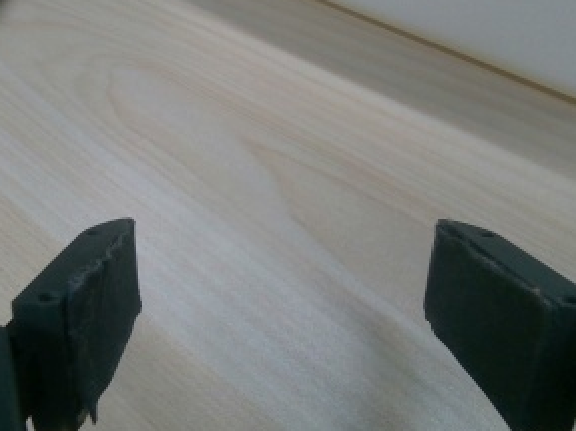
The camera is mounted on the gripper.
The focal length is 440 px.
[request] Say which is nearer to the lens: pixel (155, 429) or pixel (396, 159).
[reply] Pixel (155, 429).
[request] How far off is pixel (532, 147) from whoever took this picture? Use inches.
[reply] Around 6.7in.
[request] Is pixel (45, 423) at a shallower depth than pixel (382, 255)? True or false?
[reply] True.
[request] How long would a straight line from pixel (532, 147) to pixel (191, 235) be? Use inches.
[reply] Around 5.0in.
